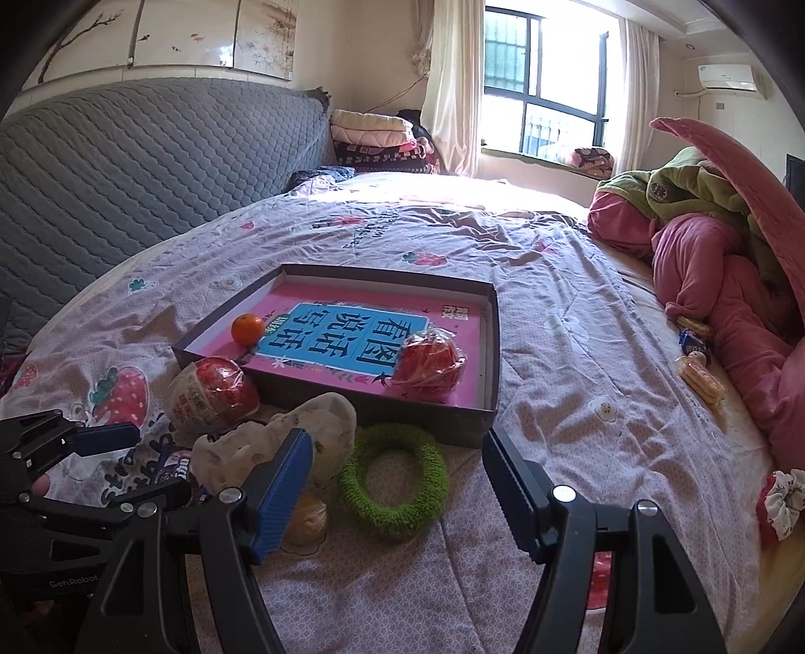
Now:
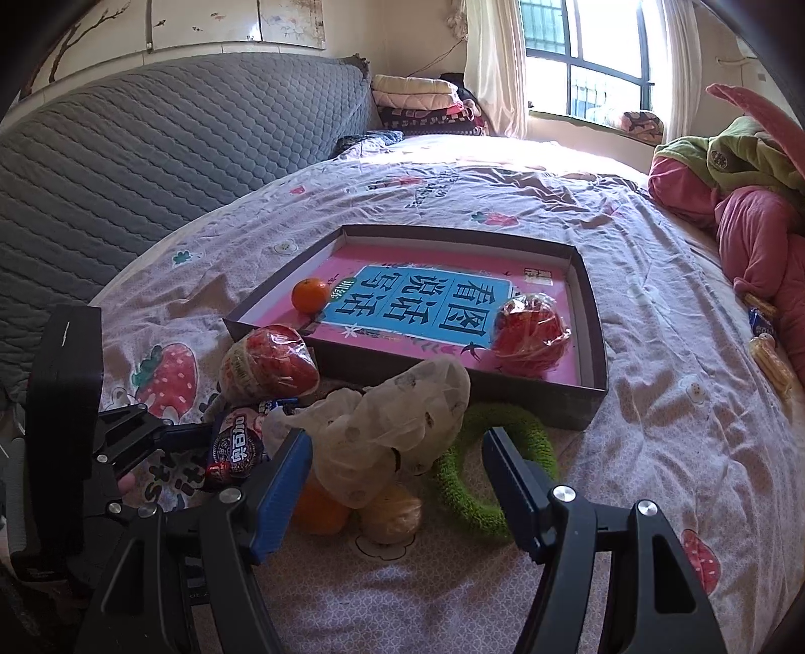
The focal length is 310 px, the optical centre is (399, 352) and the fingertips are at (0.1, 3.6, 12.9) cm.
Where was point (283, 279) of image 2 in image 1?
[225, 314]
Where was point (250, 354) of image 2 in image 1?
[206, 386]
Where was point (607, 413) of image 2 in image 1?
[504, 432]
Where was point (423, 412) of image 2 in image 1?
[314, 440]
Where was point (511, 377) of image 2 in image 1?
[412, 402]
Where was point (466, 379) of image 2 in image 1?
[351, 412]
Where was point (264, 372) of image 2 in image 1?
[220, 402]
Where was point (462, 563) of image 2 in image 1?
[366, 559]
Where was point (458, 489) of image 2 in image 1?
[357, 493]
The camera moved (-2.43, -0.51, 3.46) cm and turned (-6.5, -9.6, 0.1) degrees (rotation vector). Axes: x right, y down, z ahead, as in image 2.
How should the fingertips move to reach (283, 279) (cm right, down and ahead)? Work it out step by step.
Same point in image 1: (225, 314)
Lens distortion: too large to triangulate
Estimated depth: about 31.1 cm
Right of the camera: about -12.6 cm
Down from the camera: about -7.8 cm
From the fingertips = (right, down, depth) - fingertips = (-12.6, -7.8, 31.1) - (0.1, 3.6, 12.9) = (-12.7, -11.4, 18.2) cm
If I closed now, would that point be between the fingertips? no
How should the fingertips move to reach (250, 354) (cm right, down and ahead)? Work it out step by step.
Same point in image 1: (206, 386)
Lens distortion: too large to triangulate
Estimated depth: about 17.6 cm
Right of the camera: about -9.2 cm
Down from the camera: about 0.1 cm
From the fingertips = (right, down, depth) - fingertips = (-9.2, 0.1, 17.6) - (0.1, 3.6, 12.9) = (-9.3, -3.5, 4.7) cm
If I closed now, would that point be between the fingertips? no
